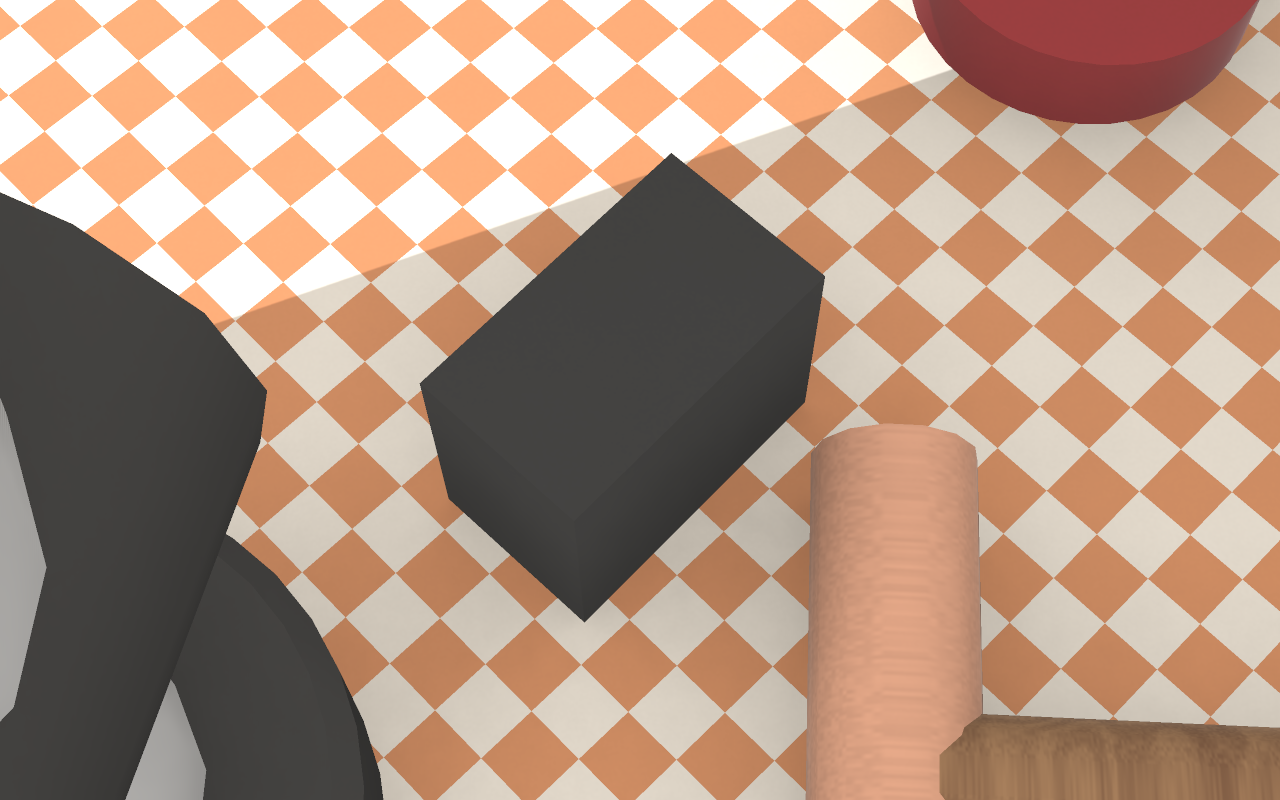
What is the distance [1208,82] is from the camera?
1.213 ft

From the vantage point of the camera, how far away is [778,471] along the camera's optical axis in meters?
0.339

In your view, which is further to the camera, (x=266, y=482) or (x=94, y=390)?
(x=266, y=482)

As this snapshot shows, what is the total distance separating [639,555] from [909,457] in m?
0.048

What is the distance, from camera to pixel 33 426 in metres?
0.195

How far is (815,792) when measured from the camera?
29.8 cm

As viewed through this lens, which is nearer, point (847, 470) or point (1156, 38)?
point (847, 470)

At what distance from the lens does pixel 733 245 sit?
0.305m

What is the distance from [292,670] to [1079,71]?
0.172 meters

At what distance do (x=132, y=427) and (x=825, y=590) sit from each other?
0.135 meters

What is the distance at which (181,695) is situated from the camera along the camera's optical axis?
28.7 centimetres

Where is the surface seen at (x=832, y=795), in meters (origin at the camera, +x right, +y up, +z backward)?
(0.028, -0.058, -0.294)

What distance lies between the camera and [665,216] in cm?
30.8

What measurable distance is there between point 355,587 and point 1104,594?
12.3 centimetres

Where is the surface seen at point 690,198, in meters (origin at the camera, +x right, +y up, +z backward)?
(0.008, 0.031, -0.309)

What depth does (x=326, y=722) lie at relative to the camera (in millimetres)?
286

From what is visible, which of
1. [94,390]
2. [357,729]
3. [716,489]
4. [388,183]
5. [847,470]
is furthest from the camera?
[388,183]

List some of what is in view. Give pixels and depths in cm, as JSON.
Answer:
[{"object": "block", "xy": [625, 384], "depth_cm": 29.6}]
